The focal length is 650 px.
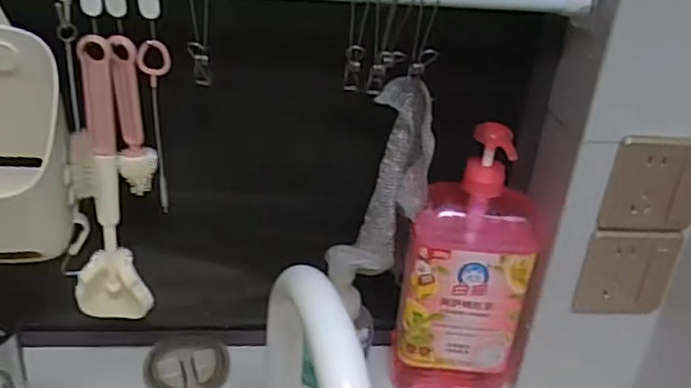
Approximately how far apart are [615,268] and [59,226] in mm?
501

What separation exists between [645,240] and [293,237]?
1.166 ft

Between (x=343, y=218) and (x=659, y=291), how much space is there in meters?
0.320

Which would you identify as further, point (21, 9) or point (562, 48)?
point (562, 48)

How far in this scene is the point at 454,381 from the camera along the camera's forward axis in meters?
0.683

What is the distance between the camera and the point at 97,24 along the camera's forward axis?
49.3 cm

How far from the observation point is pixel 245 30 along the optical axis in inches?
24.90

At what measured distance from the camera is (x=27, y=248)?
542 millimetres

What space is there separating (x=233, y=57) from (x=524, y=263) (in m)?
0.344

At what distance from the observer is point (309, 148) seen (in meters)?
0.682

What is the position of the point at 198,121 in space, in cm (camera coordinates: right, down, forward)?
(-15.4, -7.6, 67.4)

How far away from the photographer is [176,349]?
669 mm

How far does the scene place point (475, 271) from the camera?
0.589 m

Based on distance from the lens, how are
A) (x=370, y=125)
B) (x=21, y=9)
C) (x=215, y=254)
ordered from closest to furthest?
(x=21, y=9) → (x=370, y=125) → (x=215, y=254)

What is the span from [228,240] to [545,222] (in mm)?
340

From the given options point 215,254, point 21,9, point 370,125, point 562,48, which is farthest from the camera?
point 215,254

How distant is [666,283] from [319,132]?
369 mm

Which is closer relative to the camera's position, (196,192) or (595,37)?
(595,37)

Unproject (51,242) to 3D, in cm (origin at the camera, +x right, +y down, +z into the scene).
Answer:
(-25.1, 4.2, 55.2)

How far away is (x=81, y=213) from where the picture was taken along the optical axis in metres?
0.586

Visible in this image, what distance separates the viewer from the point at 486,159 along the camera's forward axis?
57.5 centimetres

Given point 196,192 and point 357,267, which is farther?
point 196,192

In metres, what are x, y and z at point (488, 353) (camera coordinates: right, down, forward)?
(0.141, 0.156, 0.633)
